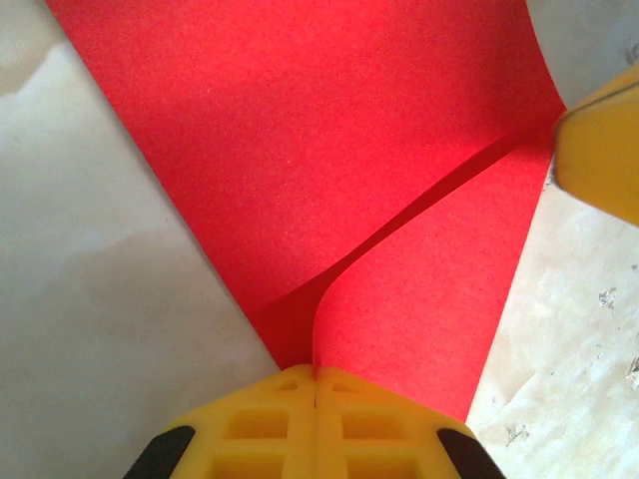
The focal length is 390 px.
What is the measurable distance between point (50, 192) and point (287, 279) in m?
0.048

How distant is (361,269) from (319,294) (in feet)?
0.040

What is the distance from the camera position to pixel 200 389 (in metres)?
0.085

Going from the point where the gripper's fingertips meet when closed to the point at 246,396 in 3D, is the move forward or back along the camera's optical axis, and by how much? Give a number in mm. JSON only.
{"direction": "back", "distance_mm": 19}

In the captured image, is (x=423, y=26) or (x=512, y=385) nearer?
(x=423, y=26)

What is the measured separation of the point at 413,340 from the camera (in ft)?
0.340

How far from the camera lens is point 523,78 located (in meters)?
0.102

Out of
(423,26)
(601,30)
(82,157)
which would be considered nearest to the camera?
(82,157)

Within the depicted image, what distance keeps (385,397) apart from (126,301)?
0.053 metres

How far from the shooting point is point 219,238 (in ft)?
0.265

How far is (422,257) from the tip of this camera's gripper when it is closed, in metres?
0.042

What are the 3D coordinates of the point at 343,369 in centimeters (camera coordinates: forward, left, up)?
(9.7, -0.8, -3.1)

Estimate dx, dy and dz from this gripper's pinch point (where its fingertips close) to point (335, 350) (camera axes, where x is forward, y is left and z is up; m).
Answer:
(0.001, -0.005, 0.008)

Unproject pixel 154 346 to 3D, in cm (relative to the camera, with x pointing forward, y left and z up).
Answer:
(8.0, 3.2, -2.1)

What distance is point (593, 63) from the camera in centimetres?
11.3

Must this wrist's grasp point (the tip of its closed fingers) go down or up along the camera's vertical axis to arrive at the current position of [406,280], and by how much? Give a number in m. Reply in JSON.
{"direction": "up", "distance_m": 0.025}

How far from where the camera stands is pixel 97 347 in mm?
76

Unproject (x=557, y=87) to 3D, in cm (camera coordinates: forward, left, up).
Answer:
(10.9, -6.9, 4.4)

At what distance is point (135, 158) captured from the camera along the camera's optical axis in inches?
2.86

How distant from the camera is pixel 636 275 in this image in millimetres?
138

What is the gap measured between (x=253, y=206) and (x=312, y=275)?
0.021m

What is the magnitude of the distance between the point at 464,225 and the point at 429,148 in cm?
2.3

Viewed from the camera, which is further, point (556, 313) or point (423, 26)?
point (556, 313)

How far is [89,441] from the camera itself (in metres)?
0.078

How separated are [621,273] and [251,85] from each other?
0.454ft

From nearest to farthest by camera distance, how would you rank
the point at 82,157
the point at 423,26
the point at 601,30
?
1. the point at 82,157
2. the point at 423,26
3. the point at 601,30

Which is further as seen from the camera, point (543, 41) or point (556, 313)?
point (556, 313)
